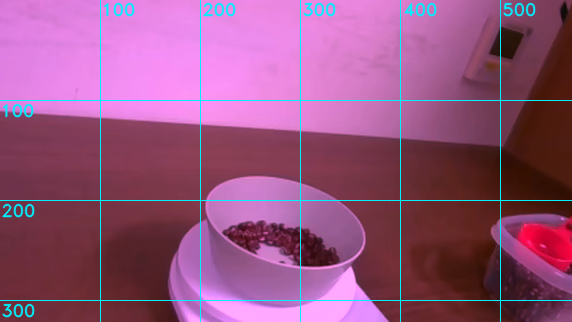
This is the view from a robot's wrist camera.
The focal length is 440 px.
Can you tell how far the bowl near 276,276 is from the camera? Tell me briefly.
Approximately 0.279 meters.
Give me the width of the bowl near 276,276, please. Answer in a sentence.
I'd estimate 0.114 meters.
